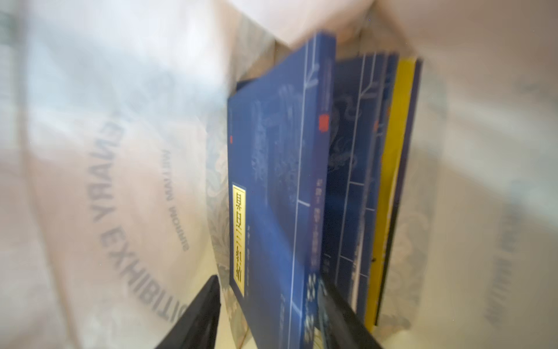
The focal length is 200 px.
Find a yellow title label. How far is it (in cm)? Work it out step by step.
Pixel: (239, 193)
Edge pixels: (238, 286), (239, 187)
Size in the image = sqrt((239 - 238)**2 + (286 - 187)**2) = 99 px
Actual size ~ 8.4 cm
Depth = focal length * actual size / size in the image = 200 * 8.4 / 99 = 17.0 cm
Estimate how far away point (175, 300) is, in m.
0.143
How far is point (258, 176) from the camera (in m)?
0.132
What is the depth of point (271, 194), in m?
0.119
